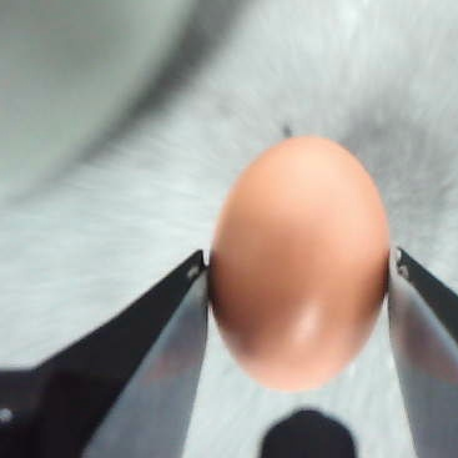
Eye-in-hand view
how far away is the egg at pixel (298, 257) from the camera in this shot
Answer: 110 mm.
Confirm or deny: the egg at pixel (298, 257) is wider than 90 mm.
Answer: No.
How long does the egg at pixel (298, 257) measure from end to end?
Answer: 54 mm.
